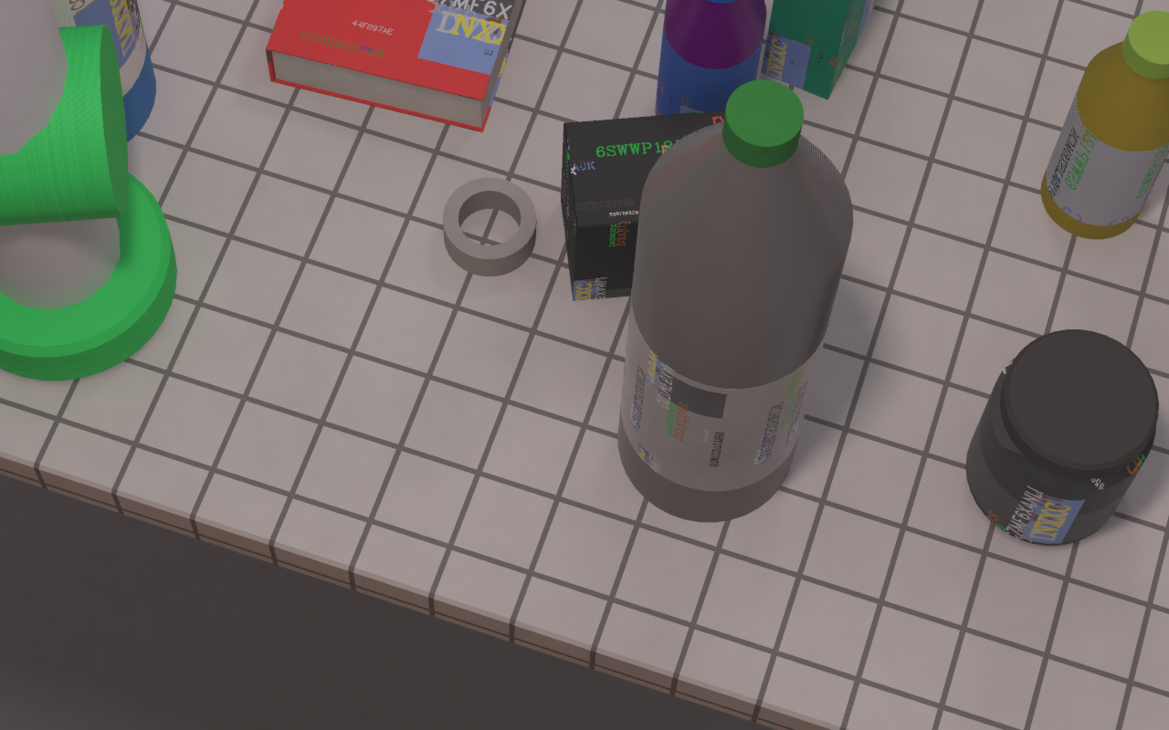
Of the spot at column 105, row 161 and the spot at column 1082, row 203, the one nearer the lens is the spot at column 105, row 161.
From the viewpoint of this photo, the bottle at column 1113, row 135 is forty-six inches away.
The jar at column 1062, row 437 and the bottle at column 1113, row 135 sit about six inches from each other.
